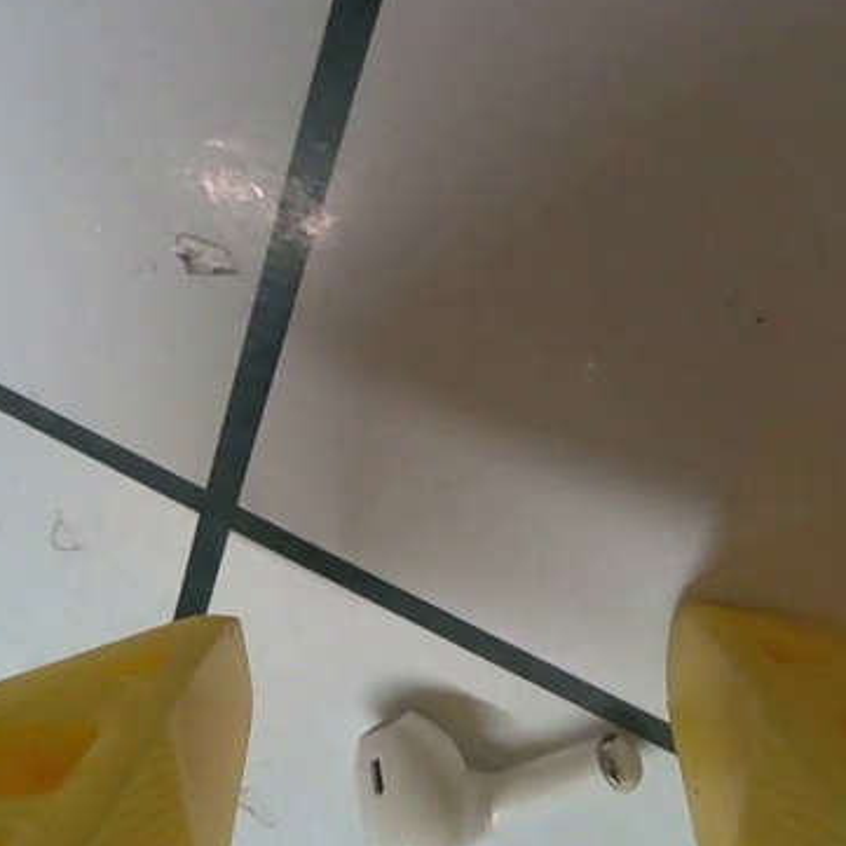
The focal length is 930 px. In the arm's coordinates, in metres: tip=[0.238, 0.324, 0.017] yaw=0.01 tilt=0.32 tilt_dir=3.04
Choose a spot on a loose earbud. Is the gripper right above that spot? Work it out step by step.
Loose earbud: at (420, 783)
Going straight down, the gripper lands at: (475, 617)
Offset right in the picture ≈ -0.005 m
Offset up in the picture ≈ -0.022 m
Picture right, in the arm's axes = (cos(yaw), sin(yaw)) = (cos(0.01), sin(0.01)) = (1.000, 0.010)
Picture up, in the arm's axes = (-sin(yaw), cos(yaw)) = (-0.010, 1.000)
Move = offset right * picture right + offset up * picture up = -0.005 * (1.000, 0.010) + (-0.022) * (-0.010, 1.000) = (-0.005, -0.022) m
Goal = tip + move = (0.238, 0.324) + (-0.005, -0.022) = (0.233, 0.302) m
Distance to move = sqrt((-0.005)^2 + (-0.022)^2) = 0.023 m
Lined up (within 0.02 m)? 0.023 >= 0.02, so no
